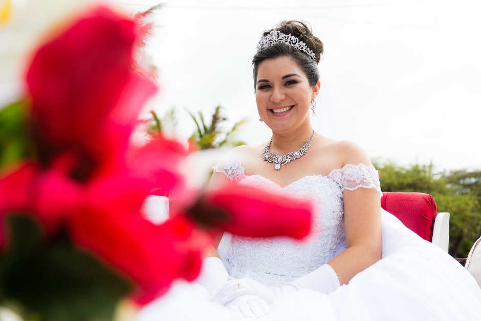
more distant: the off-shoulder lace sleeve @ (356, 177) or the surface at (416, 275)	off-shoulder lace sleeve @ (356, 177)
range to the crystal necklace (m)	1.349
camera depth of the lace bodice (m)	1.206
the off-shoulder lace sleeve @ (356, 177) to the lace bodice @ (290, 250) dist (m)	0.243
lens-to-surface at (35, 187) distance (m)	0.425
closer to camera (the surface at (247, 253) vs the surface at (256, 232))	surface at (256, 232)
